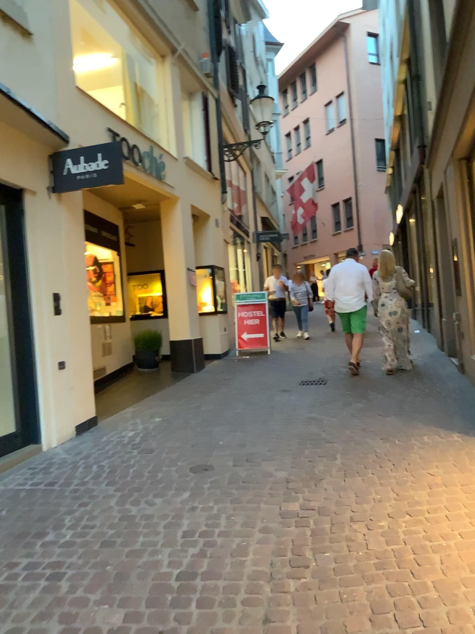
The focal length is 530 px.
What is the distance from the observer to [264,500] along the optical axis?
3277 mm

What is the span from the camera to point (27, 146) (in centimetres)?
468

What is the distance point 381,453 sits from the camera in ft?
12.7

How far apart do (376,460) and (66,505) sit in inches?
82.8

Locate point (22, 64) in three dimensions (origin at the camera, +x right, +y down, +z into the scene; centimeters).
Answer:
(-180, -206, 445)

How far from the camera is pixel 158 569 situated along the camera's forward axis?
8.38 ft

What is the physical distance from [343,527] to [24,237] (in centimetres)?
355

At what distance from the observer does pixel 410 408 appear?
4930mm

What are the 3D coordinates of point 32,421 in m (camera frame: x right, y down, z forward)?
(-1.77, 0.96, 4.57)

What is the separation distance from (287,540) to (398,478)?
100 cm

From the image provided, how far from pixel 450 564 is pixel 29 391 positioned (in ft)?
11.7

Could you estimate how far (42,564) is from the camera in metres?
2.64

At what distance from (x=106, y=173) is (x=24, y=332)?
160cm

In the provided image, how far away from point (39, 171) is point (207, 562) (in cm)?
381

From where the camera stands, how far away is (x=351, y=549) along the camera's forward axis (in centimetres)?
259

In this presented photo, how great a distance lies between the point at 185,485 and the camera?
359cm

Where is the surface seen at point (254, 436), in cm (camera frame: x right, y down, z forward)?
(16, 109, 459)

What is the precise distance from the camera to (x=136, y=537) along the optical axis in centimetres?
289
